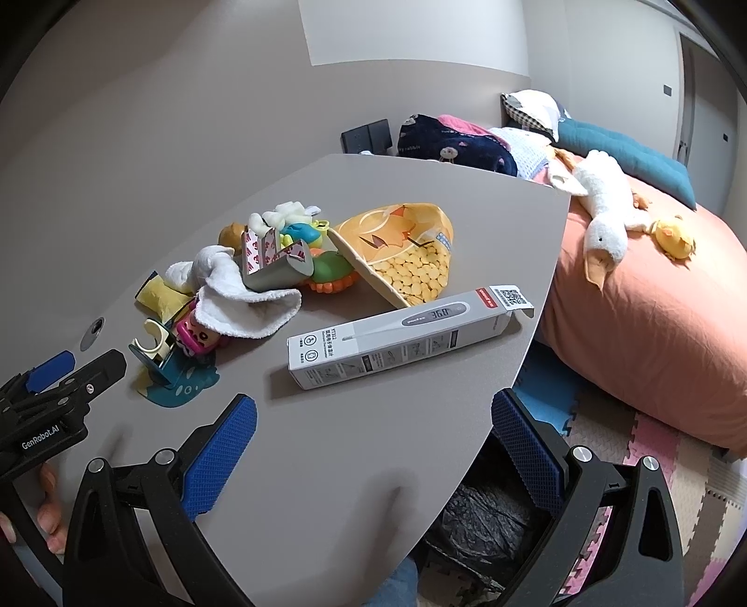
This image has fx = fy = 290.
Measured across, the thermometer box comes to 3.4 cm.
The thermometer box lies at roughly 16.7 cm from the camera.
